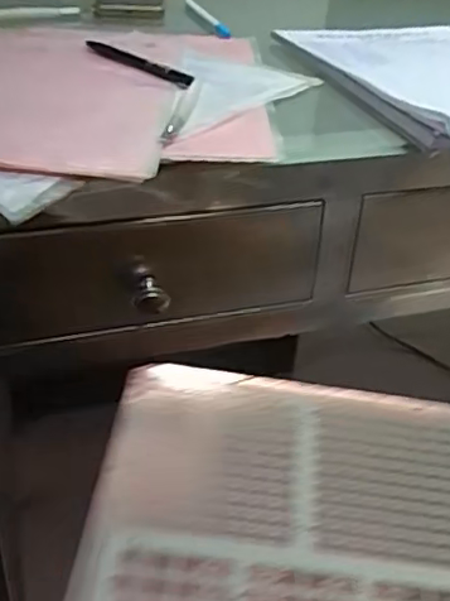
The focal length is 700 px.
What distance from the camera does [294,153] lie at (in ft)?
1.52

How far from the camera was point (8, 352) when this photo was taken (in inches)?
18.98

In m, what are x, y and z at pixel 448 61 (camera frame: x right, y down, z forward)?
(0.219, -0.234, 0.675)

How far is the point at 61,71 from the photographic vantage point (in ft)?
1.84

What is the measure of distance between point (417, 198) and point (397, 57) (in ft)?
0.79

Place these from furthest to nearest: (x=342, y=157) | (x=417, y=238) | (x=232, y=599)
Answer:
1. (x=417, y=238)
2. (x=342, y=157)
3. (x=232, y=599)

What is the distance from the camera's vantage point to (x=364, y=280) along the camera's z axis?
1.800ft

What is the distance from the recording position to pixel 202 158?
0.44m

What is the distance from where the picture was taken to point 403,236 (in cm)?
53.1

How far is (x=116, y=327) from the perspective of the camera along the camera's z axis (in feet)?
1.63

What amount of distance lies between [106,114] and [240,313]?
0.17m

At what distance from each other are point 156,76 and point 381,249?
22.1cm

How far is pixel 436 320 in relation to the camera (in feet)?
5.25

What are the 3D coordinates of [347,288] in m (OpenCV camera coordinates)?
(0.096, -0.010, 0.548)

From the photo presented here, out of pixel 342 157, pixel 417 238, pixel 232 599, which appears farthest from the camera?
pixel 417 238

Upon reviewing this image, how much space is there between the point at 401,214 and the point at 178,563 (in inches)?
11.99

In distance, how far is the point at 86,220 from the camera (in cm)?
44.6

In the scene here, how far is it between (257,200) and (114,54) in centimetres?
20.3

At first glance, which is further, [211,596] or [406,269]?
[406,269]

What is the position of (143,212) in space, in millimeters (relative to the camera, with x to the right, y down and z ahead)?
(-53, -57, 454)

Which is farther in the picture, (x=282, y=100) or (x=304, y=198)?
(x=282, y=100)

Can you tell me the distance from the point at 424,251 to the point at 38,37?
38.5cm
